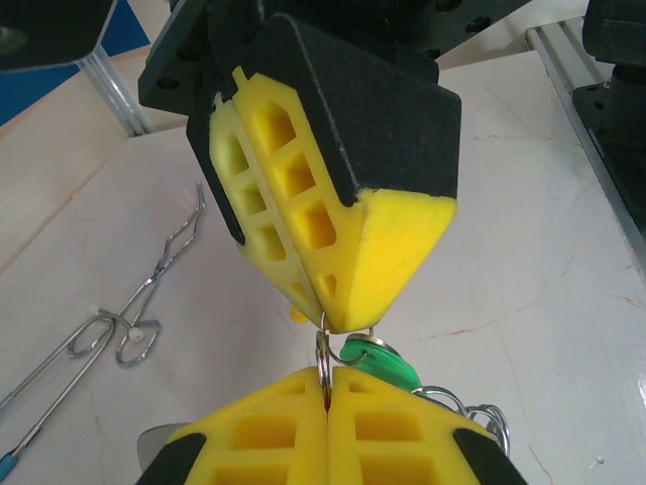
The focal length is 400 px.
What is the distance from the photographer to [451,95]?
0.339 ft

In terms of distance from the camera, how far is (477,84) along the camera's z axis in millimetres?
501

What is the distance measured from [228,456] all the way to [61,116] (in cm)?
79.2

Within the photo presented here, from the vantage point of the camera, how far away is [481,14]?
100mm

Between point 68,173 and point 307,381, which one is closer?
point 307,381

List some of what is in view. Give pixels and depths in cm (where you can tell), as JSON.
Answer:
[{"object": "small split ring", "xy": [326, 359]}, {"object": "green key", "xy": [380, 363], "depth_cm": 10.2}]

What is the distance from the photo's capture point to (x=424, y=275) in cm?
31.5

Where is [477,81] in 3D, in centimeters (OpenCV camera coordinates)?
(19.8, -20.6, 50.7)

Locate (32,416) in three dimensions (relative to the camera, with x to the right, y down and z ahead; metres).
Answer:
(-0.245, 0.147, 0.331)

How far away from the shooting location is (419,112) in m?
0.092

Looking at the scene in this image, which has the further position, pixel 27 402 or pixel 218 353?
pixel 27 402

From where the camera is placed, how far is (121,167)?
665mm

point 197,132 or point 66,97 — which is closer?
point 197,132

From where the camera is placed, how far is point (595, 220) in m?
0.302

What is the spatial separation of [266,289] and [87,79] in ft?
2.094

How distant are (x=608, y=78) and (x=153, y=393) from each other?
1.792ft

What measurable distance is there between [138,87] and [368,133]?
0.269 feet

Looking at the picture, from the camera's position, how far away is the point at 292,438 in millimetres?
71
